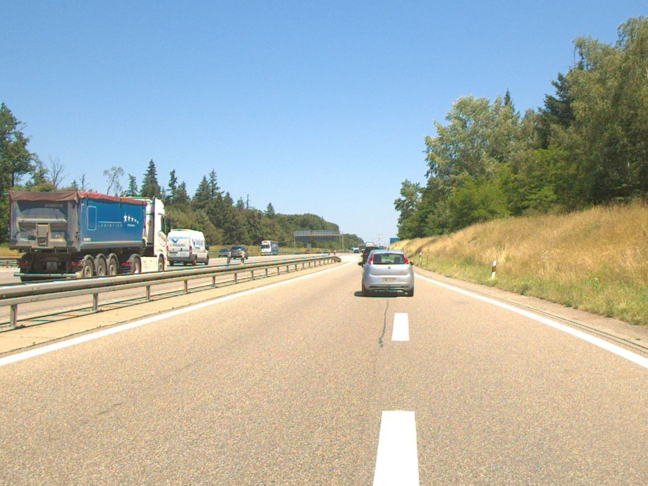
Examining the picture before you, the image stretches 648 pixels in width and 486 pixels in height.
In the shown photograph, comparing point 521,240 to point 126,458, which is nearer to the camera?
point 126,458

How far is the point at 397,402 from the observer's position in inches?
325

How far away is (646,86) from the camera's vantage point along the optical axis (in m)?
54.7

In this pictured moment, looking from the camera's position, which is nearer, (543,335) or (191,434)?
(191,434)

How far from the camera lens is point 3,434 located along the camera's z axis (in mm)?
6788

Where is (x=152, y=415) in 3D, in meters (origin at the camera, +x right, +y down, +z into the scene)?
(-1.57, 1.52, 7.59)

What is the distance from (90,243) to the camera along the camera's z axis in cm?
3105

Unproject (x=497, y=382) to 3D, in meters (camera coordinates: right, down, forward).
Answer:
(2.03, 1.56, 9.42)

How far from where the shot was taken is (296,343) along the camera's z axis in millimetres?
13408

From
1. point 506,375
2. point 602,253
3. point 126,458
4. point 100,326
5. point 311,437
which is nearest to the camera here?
point 126,458

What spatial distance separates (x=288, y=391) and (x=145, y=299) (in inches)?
625

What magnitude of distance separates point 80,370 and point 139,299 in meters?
13.9

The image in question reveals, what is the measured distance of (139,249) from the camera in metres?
39.4

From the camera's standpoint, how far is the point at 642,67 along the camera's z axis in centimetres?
5248

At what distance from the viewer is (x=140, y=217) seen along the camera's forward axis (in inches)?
1512

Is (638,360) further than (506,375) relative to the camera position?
Yes

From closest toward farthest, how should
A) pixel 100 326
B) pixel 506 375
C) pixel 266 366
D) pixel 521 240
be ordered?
pixel 506 375 < pixel 266 366 < pixel 100 326 < pixel 521 240

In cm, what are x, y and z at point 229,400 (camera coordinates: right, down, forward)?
(-96, 154, 842)

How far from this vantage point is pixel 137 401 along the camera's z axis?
834 cm

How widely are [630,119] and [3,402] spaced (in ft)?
178

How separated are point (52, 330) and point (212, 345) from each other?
355 centimetres

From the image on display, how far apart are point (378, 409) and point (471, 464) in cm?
212

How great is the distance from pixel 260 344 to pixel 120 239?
2243cm
